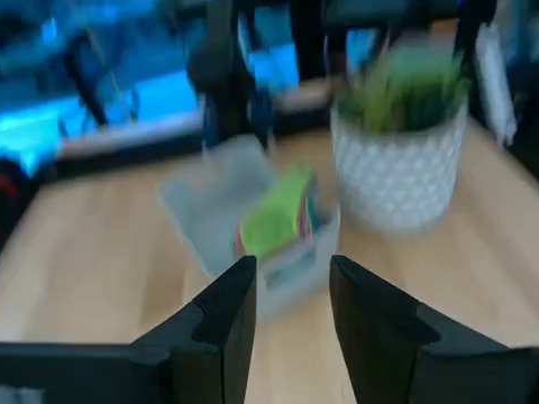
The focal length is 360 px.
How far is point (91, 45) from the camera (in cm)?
190.9
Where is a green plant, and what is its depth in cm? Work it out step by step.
Location: (408, 94)
Edges: (337, 94), (468, 86)
Span in pixels = √((468 - 337)² + (94 - 86)²) = 131 px
Actual span ≈ 12.1 cm
Depth = focal length · actual span / span in pixels = 360 · 12.1 / 131 = 33.3 cm
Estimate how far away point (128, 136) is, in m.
0.667
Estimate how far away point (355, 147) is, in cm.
35.8
